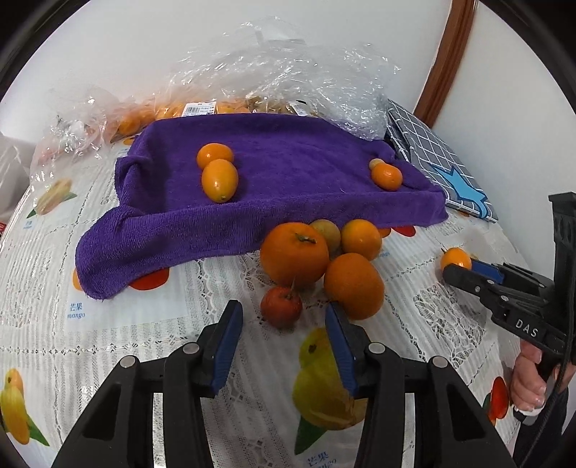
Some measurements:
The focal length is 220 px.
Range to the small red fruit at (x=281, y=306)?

roughly 12 centimetres

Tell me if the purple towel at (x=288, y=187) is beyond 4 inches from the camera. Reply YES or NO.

YES

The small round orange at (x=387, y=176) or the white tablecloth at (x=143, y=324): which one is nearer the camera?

the white tablecloth

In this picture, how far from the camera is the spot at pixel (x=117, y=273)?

roughly 11 centimetres

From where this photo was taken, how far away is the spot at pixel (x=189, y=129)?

roughly 24 centimetres

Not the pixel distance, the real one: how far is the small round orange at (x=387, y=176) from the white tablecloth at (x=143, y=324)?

roughly 27 centimetres

